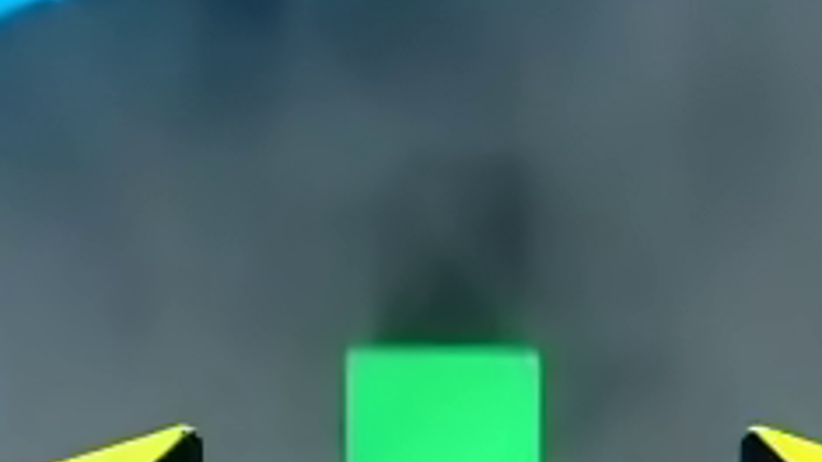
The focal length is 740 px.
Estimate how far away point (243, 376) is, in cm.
13.1
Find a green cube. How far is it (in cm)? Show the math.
Location: (449, 435)
Edge pixels: (344, 440), (540, 440)
Apparent span = 540 - 344 = 196 px
Real span ≈ 3.0 cm
Depth = focal length * real span / apparent span = 740 * 3.0 / 196 = 11.3 cm
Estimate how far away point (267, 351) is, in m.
0.132
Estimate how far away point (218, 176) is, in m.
0.138
